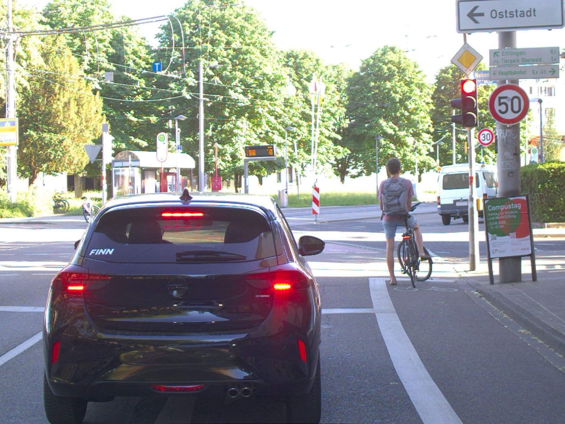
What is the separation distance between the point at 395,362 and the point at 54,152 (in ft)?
181

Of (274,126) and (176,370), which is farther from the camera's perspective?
(274,126)

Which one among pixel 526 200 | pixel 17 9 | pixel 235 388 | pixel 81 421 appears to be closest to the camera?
pixel 235 388

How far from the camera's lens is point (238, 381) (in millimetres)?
6938

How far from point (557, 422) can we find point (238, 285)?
2.35 metres

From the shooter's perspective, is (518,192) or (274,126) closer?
(518,192)

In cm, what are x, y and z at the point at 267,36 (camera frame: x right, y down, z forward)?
(-94, -1091, 7554)

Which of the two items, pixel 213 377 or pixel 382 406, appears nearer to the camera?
pixel 213 377

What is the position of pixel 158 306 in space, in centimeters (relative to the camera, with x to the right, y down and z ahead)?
(-71, 54, 695)

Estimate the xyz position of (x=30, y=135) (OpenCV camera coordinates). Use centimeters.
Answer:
(-1141, -342, 5456)

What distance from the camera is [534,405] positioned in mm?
8410

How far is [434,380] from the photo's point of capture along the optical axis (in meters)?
9.53

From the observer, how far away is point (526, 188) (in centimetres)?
3832

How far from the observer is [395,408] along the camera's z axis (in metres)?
8.41

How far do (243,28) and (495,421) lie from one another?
68.2 metres

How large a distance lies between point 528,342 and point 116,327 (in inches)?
227

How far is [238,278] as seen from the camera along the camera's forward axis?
699 cm

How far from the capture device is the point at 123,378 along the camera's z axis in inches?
271

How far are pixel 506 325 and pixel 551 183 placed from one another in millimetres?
24510

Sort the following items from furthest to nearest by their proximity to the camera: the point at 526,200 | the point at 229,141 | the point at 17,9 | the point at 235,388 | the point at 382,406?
1. the point at 229,141
2. the point at 17,9
3. the point at 526,200
4. the point at 382,406
5. the point at 235,388

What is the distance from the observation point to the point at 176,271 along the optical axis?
6.99 metres

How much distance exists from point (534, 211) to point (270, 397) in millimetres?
32181

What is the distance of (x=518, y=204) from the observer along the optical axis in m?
38.9
